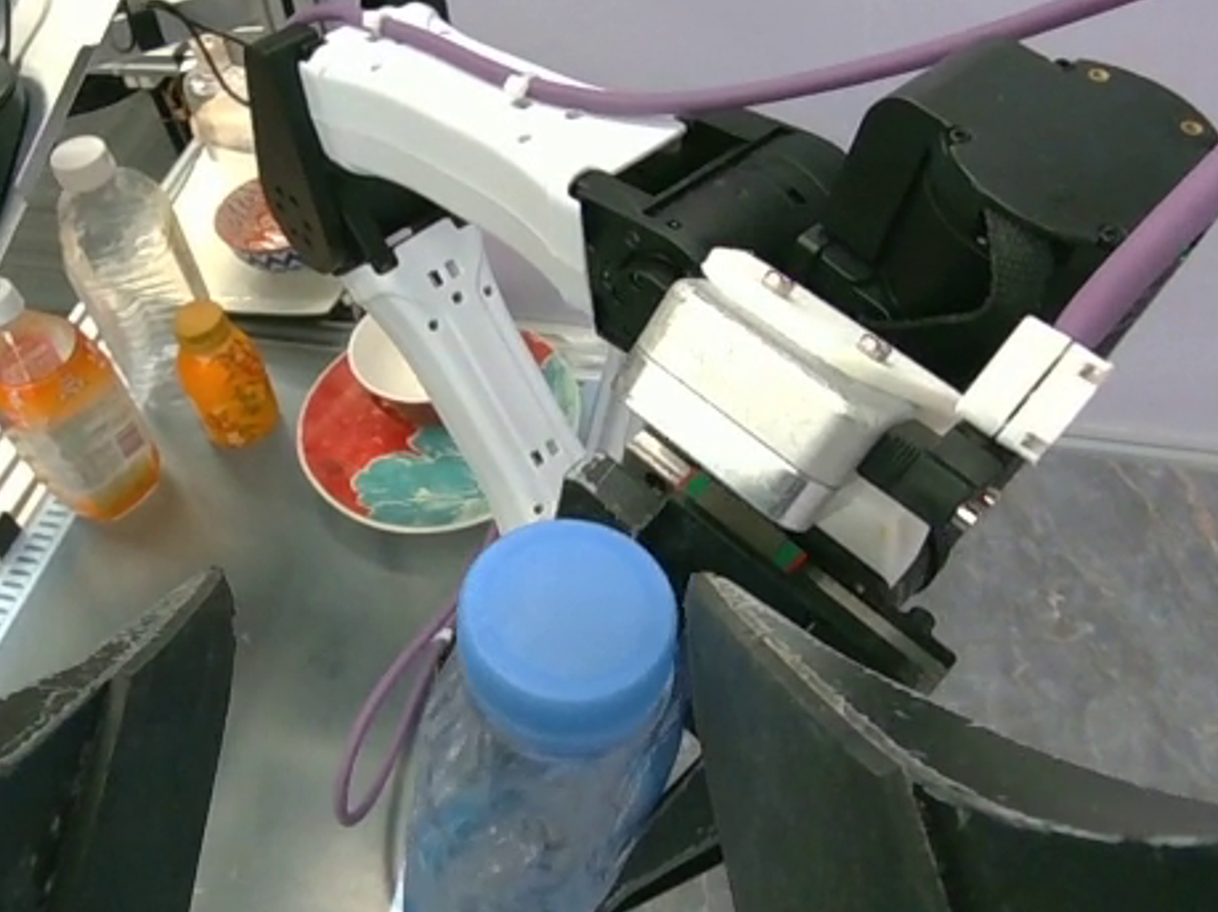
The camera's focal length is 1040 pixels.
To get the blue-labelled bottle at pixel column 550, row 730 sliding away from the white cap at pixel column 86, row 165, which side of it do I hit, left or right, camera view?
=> left
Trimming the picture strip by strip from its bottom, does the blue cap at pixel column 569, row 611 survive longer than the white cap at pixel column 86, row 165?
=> no
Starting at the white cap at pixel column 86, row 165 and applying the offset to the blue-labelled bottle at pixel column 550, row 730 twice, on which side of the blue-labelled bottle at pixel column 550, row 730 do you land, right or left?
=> right
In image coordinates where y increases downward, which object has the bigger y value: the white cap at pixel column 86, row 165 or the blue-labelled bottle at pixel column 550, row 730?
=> the blue-labelled bottle
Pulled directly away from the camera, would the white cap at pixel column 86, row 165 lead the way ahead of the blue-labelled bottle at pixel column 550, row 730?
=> yes
